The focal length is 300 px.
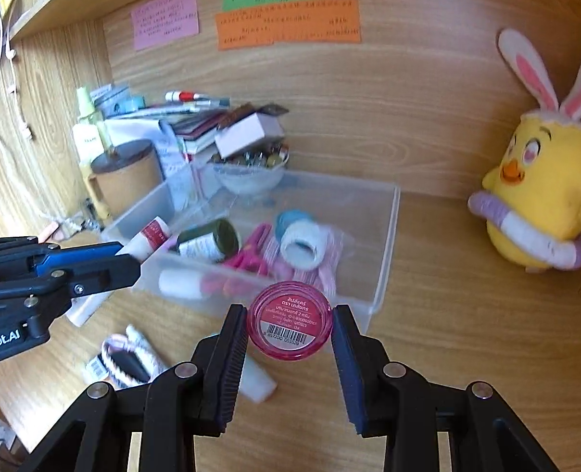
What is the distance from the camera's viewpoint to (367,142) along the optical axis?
39.1 centimetres

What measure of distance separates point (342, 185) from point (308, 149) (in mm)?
151

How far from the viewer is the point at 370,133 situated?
1.251ft

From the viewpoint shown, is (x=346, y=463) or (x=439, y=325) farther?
(x=439, y=325)

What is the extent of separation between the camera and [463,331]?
221 mm

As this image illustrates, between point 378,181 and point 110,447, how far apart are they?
42.7 centimetres

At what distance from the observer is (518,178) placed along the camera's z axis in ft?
0.753

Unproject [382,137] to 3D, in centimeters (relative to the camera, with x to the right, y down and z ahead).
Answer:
(12.5, -13.4, 37.8)

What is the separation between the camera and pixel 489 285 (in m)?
0.258

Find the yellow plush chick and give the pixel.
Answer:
(542, 206)

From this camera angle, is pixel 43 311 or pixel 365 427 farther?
pixel 43 311

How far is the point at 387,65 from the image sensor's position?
0.317 metres

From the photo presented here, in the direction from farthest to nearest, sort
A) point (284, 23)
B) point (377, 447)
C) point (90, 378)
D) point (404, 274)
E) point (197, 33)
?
point (197, 33) > point (284, 23) > point (404, 274) > point (90, 378) > point (377, 447)

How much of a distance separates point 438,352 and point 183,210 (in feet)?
1.060

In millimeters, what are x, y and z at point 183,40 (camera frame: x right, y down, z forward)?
(-170, -313, 377)

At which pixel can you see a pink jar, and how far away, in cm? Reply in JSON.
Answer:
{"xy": [288, 327], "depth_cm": 11.4}

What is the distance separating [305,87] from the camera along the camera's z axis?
1.227 feet

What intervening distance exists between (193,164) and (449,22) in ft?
1.218

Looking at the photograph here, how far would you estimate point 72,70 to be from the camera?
359mm
